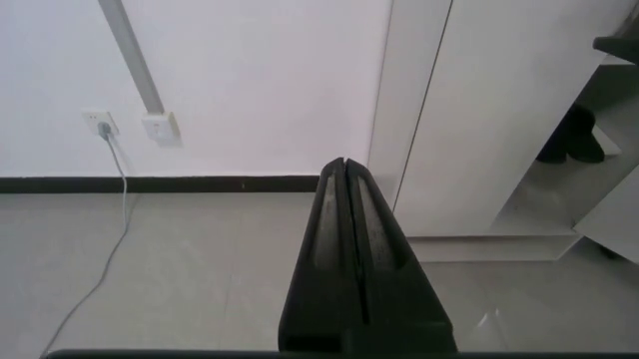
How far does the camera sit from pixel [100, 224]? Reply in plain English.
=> Pixel [100, 224] lies at roughly 85.1 centimetres from the camera.
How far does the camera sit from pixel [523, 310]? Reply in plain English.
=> Pixel [523, 310] lies at roughly 73.5 centimetres from the camera.
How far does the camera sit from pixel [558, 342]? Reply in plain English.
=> Pixel [558, 342] lies at roughly 69.1 centimetres from the camera.
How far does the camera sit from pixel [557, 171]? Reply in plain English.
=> Pixel [557, 171] lies at roughly 77.1 centimetres from the camera.
